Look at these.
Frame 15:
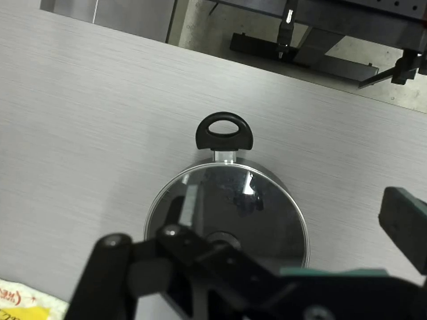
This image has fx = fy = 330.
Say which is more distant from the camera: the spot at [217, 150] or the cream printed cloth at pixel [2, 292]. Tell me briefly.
I'd go with the cream printed cloth at pixel [2, 292].
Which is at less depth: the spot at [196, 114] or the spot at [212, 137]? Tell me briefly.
The spot at [212, 137] is closest.
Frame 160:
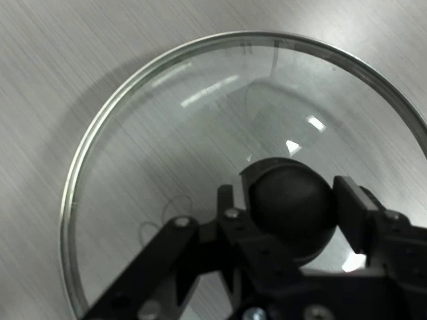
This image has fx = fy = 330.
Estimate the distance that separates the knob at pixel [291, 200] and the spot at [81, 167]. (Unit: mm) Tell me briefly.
Looks like 126 millimeters.
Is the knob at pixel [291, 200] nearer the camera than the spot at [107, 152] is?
yes
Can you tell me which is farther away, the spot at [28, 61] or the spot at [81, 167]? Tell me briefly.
The spot at [28, 61] is more distant.
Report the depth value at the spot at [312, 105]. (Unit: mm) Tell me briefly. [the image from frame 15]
It's 538 millimeters away.
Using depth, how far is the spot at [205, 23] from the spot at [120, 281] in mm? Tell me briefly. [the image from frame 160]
I'd say 223 millimeters.
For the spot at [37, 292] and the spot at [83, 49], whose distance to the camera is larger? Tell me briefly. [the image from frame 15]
The spot at [37, 292] is the farther one.
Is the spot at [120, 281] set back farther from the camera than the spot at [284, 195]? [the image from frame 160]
no
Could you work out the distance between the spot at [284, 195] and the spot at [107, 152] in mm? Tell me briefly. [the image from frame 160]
130 millimeters or so.
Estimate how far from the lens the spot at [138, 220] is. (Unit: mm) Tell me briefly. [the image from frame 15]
623 millimeters or so.
